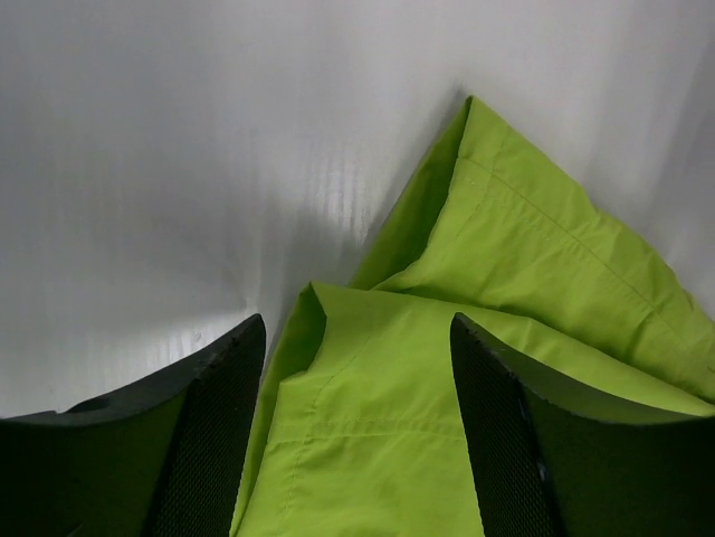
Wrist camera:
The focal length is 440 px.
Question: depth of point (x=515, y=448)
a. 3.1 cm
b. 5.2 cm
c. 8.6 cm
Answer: c.

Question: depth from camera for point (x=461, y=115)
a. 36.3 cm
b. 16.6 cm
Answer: b.

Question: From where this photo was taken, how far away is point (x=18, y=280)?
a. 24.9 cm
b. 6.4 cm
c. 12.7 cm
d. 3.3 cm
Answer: c.

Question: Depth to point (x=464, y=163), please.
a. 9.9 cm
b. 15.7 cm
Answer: b.

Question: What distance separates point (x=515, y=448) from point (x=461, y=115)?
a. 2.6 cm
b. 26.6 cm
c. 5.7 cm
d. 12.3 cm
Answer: d.

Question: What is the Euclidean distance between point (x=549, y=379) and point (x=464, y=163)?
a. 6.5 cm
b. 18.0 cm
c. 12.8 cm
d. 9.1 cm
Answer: d.

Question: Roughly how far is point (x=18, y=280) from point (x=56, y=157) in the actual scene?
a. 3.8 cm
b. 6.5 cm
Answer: a.

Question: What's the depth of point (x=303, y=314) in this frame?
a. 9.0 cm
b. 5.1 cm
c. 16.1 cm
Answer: c.

